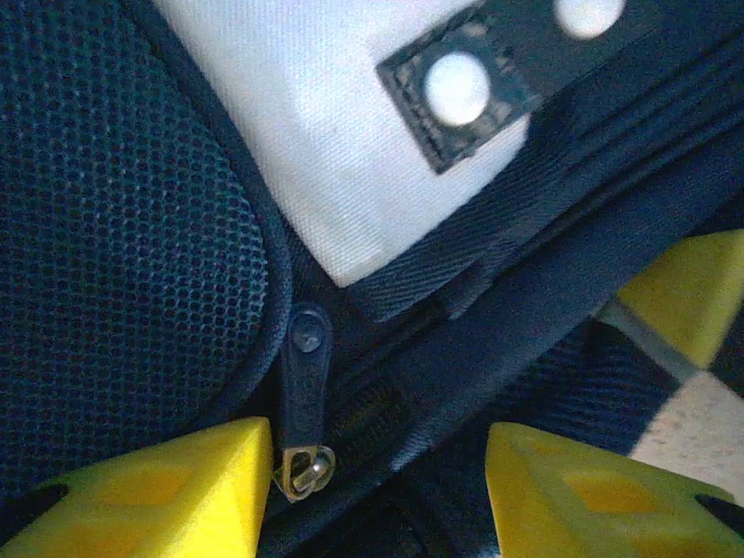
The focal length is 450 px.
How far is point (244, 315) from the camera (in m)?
0.092
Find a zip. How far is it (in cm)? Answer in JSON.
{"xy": [306, 470], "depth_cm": 9.7}
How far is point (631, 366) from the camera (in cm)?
12.1
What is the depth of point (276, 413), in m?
0.097
